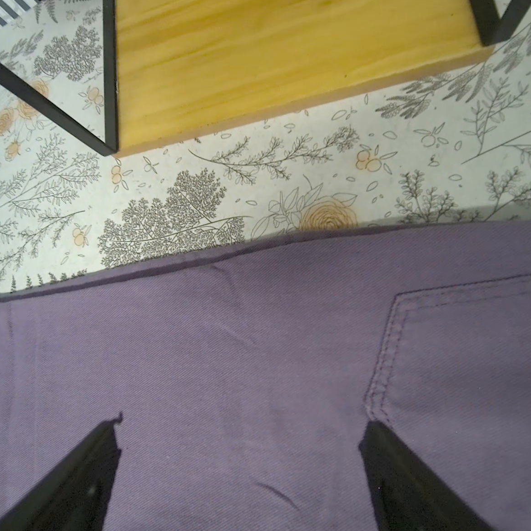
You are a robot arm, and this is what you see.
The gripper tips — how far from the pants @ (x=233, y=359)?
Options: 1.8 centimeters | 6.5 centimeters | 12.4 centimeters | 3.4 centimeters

12.4 centimeters

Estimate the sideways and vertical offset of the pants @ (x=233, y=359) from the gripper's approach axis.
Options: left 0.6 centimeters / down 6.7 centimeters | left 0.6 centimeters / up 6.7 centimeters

left 0.6 centimeters / down 6.7 centimeters

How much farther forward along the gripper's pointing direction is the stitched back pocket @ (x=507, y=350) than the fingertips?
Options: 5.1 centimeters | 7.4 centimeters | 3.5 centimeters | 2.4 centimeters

7.4 centimeters

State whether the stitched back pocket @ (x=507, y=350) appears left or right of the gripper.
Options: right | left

right

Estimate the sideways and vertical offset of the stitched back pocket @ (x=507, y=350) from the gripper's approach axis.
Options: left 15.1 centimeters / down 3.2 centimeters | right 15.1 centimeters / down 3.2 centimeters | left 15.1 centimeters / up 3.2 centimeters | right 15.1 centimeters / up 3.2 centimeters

right 15.1 centimeters / down 3.2 centimeters

